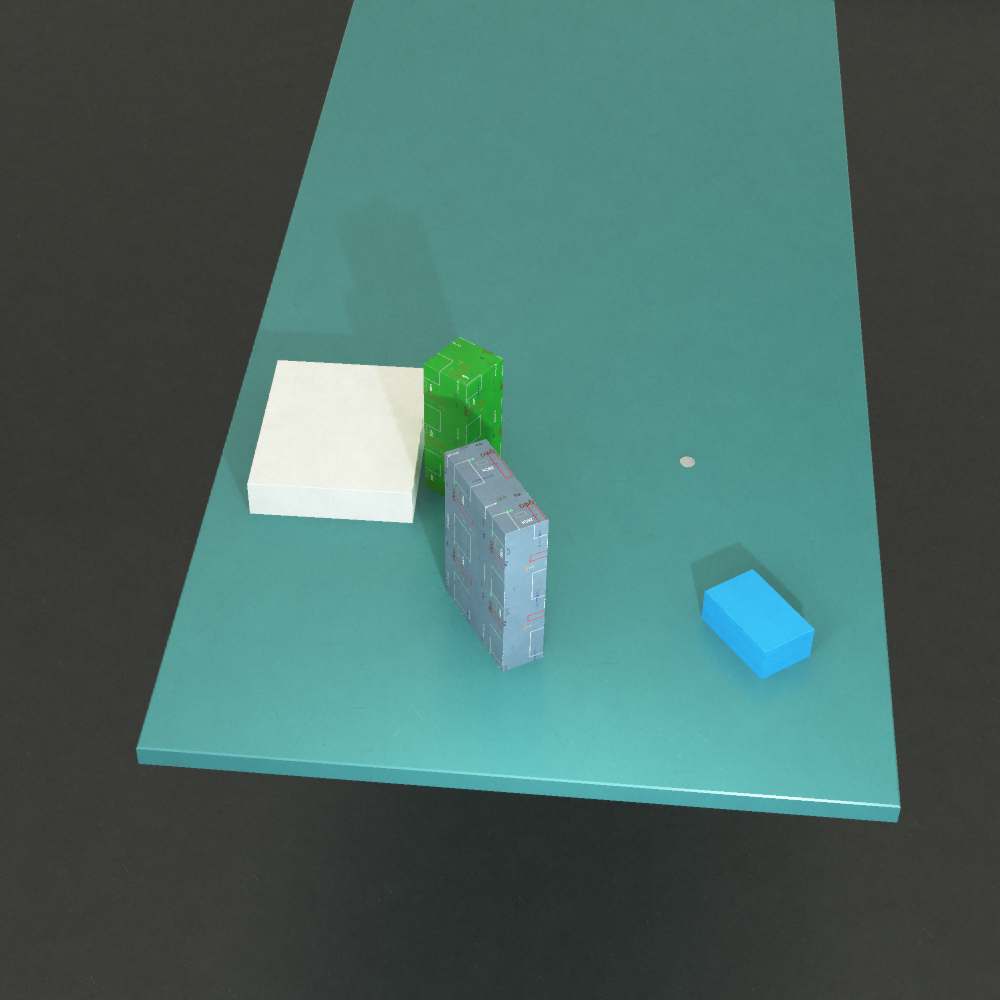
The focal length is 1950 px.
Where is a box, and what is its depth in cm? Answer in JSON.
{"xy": [757, 624], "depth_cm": 230.8}
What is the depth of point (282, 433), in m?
2.54
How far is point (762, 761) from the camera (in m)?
2.22
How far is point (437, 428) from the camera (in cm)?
246.6
